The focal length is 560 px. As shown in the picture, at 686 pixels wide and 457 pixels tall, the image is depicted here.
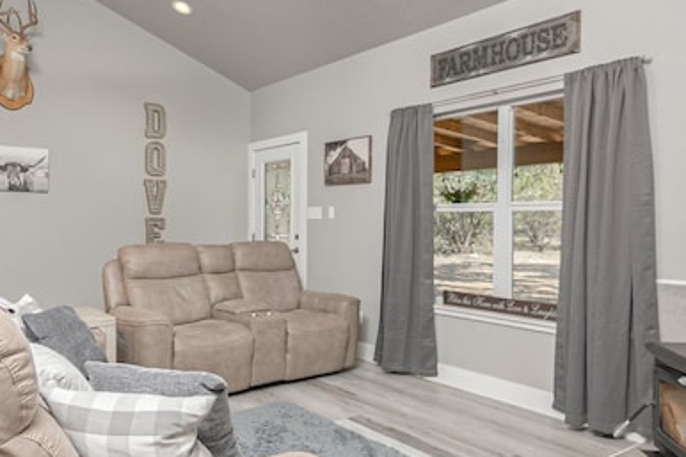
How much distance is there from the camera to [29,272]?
4.70m

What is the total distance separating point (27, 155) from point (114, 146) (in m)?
0.81

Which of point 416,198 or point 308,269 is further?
point 308,269

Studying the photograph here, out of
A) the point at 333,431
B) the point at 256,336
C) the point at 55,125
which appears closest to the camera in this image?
the point at 333,431

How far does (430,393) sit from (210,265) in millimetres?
1976

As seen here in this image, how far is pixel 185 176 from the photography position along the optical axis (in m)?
5.73

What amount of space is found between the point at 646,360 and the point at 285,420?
1.96 metres

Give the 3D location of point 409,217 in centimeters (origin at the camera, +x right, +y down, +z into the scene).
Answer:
(48, -8, 439)

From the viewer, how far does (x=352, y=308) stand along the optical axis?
4452 millimetres

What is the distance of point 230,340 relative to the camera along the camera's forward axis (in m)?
3.76

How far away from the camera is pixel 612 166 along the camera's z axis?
3352mm

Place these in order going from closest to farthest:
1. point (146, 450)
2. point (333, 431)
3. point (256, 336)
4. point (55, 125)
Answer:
point (146, 450), point (333, 431), point (256, 336), point (55, 125)

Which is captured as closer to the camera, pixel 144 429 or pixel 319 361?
pixel 144 429

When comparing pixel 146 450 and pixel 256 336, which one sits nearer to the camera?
pixel 146 450

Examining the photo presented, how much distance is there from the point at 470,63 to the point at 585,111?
0.93 m

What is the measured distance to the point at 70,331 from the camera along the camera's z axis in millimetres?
2108

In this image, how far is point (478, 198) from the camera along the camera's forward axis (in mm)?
4301

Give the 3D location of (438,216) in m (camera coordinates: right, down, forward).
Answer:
(0.72, -0.09, 4.55)

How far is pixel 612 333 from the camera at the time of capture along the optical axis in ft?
10.8

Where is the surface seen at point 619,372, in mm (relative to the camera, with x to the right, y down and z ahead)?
(1467, 783, 3262)

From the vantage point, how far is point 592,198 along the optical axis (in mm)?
3423

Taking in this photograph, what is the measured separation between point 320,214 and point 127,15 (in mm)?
2700

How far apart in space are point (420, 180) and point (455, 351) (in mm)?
1282
